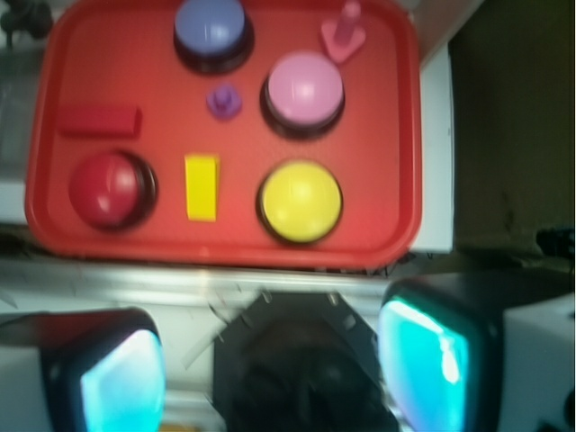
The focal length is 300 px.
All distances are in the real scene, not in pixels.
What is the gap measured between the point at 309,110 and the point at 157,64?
0.603 ft

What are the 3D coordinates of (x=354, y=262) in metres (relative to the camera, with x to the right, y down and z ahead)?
(0.081, 0.042, 0.297)

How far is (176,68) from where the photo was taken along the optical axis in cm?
32.5

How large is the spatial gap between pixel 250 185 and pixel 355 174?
11.3 centimetres

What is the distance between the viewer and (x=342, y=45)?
0.314 m

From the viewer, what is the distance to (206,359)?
30.5cm

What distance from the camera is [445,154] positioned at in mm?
328

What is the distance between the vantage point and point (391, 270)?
0.314 m

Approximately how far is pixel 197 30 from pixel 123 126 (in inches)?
4.93

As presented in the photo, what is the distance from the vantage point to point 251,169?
31.7 cm

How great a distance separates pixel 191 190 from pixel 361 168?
0.593 ft

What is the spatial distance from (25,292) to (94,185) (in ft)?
0.523

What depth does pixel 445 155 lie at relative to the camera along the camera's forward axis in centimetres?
32.8

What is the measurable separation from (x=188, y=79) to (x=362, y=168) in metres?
0.215

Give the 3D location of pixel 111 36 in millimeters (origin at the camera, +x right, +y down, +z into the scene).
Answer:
(-190, -215, 327)

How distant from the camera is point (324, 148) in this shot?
0.320 metres

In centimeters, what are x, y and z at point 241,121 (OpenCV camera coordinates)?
(-3.5, -10.8, 32.1)

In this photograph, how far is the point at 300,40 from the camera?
0.326 meters
